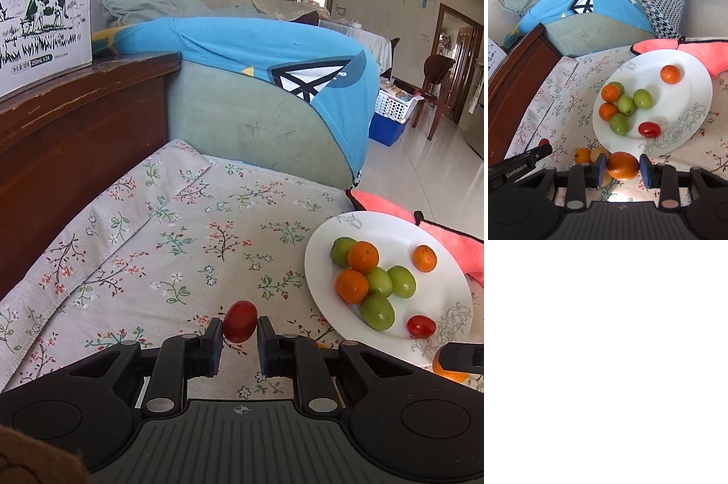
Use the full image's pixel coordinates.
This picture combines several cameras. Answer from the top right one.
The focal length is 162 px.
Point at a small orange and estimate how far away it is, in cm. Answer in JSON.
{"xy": [623, 166], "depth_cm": 13.0}
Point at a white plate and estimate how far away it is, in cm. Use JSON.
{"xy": [695, 86], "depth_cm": 20.9}
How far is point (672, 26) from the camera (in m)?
0.423
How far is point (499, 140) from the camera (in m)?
0.340
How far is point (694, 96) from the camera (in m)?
0.204
